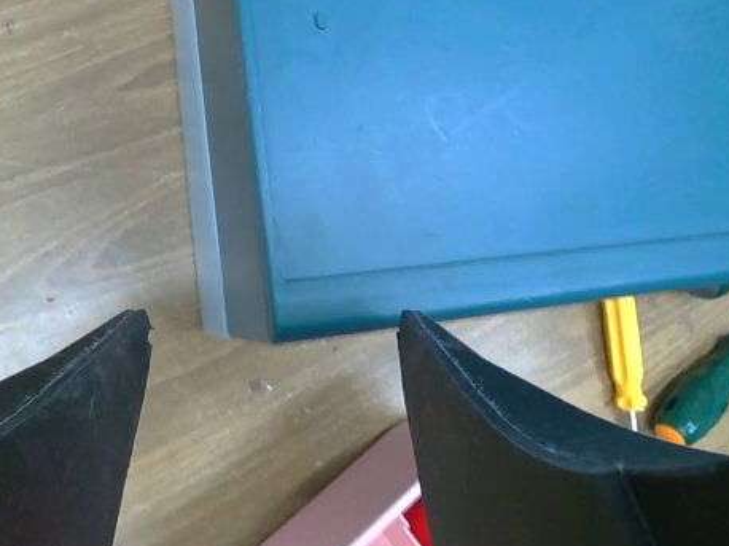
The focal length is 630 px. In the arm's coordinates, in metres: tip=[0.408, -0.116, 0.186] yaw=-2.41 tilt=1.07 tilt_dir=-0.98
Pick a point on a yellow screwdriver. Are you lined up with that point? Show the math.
Yellow screwdriver: at (627, 365)
Going straight down, the gripper lands at: (264, 326)
Offset right in the image ≈ 0.239 m
Offset up in the image ≈ -0.013 m
Image right, in the arm's axes = (cos(yaw), sin(yaw)) = (cos(-2.41), sin(-2.41)) = (-0.744, -0.668)
Image up, in the arm's axes = (-sin(yaw), cos(yaw)) = (0.668, -0.744)
Move = offset right * image right + offset up * image up = 0.239 * (-0.744, -0.668) + (-0.013) * (0.668, -0.744) = (-0.186, -0.150) m
New position = tip + move = (0.408, -0.116) + (-0.186, -0.150) = (0.222, -0.266) m
Distance to move = sqrt((-0.186)^2 + (-0.150)^2) = 0.239 m
Lined up (within 0.02 m)? 0.239 >= 0.02, so no
